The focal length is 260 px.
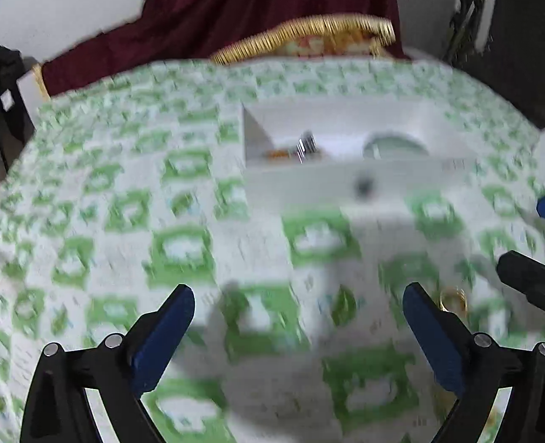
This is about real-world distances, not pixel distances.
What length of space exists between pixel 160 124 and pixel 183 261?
0.193 metres

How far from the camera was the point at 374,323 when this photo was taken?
125 millimetres

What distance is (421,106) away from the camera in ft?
0.684

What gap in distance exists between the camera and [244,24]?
0.354 m

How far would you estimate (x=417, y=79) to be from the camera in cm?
36.0

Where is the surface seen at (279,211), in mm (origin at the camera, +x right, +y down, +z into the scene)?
(4, -7, 172)

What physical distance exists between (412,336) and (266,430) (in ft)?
0.296

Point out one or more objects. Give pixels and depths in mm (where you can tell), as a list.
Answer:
- white box [353,179]: 157 mm
- silver ring [305,143]
- black chair [542,49]
- gold ring [452,301]
- green bangle [395,143]

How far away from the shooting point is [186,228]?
17.1 cm

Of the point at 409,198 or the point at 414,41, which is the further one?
the point at 414,41

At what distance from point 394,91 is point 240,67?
25.4 centimetres

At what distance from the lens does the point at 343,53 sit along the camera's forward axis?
1.383ft

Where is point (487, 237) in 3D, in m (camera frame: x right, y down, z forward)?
(0.166, 0.014, 0.151)

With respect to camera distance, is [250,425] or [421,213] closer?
[250,425]

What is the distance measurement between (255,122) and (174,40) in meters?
0.285

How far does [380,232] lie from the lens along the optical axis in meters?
0.162

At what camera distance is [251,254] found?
0.157 metres

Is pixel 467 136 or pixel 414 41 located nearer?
pixel 467 136
